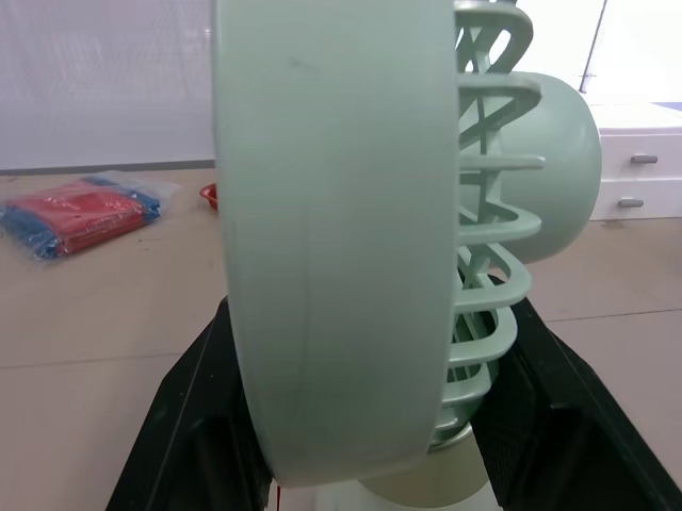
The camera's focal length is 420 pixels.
Q1. The point at <515, 233> from the point at <99, 197>, distance? In cm, please. Just the number.
A1. 48.7

Q2. The point at <127, 210> from the point at <661, 286>, distance? In cm, please. Just the number.
A2. 50.9

Q3. The point at <45, 86> from the point at <190, 221>, distance? In cm, please. Just the number.
A3. 35.5

Q4. which of the point at <45, 86> and the point at <286, 188> does the camera see from farther away
A4. point at <45, 86>

Q5. Compared with the point at <99, 197>, is the point at <515, 233> farther from the camera? True or false?
A5. False.

